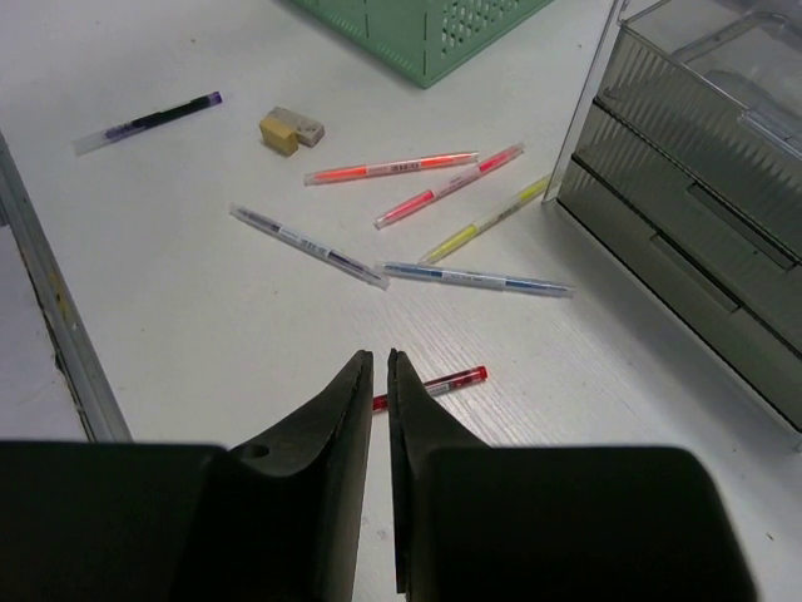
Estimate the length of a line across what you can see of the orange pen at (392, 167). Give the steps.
Actual span ~ 15.4 cm
Endpoints: (304, 180), (478, 155)
Span in the image = sqrt((478 - 304)**2 + (180 - 155)**2) = 176 px
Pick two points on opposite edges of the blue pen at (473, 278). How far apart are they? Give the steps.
Actual span ~ 15.2 cm
Endpoints: (376, 266), (573, 292)
Span in the image = sqrt((573 - 376)**2 + (292 - 266)**2) = 199 px
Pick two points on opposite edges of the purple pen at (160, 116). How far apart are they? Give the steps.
Actual span ~ 14.5 cm
Endpoints: (74, 149), (219, 95)
Span in the image = sqrt((219 - 74)**2 + (149 - 95)**2) = 155 px
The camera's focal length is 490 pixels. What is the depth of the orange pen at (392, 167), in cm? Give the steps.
Distance = focal length * actual span / span in the image = 490 * 15.4 / 176 = 42.9 cm
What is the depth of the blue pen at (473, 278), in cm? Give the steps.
Distance = focal length * actual span / span in the image = 490 * 15.2 / 199 = 37.4 cm
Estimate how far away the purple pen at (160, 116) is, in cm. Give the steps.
Distance = focal length * actual span / span in the image = 490 * 14.5 / 155 = 45.8 cm
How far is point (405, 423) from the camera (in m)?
0.088
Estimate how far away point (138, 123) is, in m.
0.463
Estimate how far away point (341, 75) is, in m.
0.493
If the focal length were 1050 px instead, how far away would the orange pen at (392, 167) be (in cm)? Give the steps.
Distance = focal length * actual span / span in the image = 1050 * 15.4 / 176 = 91.9 cm
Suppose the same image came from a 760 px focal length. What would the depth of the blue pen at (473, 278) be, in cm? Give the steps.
Distance = focal length * actual span / span in the image = 760 * 15.2 / 199 = 58.1 cm
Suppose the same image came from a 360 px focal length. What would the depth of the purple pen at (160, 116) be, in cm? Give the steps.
Distance = focal length * actual span / span in the image = 360 * 14.5 / 155 = 33.7 cm
